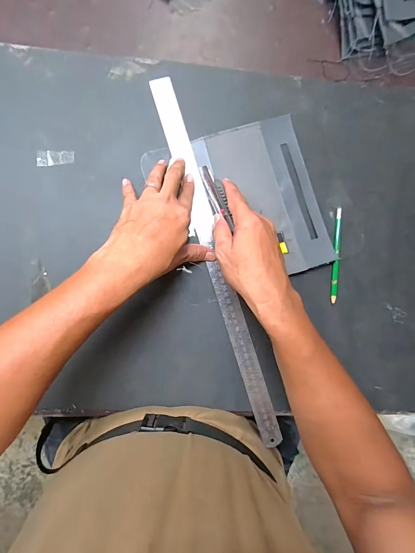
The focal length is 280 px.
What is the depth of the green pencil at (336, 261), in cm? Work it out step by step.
Opposite edges: (339, 207), (333, 304)
Real span across the line of sight ≈ 13.8 cm
Span in pixels = √((339 - 333)² + (304 - 207)²) = 97 px
Depth = focal length · real span / span in pixels = 280 · 13.8 / 97 = 39.8 cm
